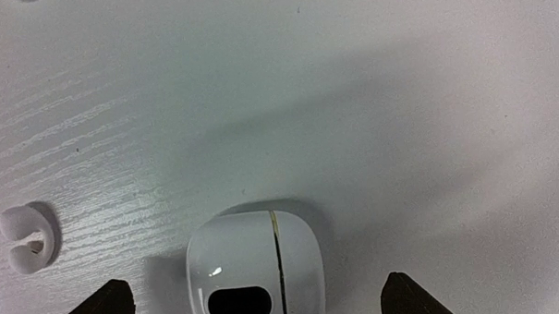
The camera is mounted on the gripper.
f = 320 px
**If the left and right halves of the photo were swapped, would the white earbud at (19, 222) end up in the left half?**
No.

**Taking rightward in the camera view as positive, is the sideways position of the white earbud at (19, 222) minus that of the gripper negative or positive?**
Negative.

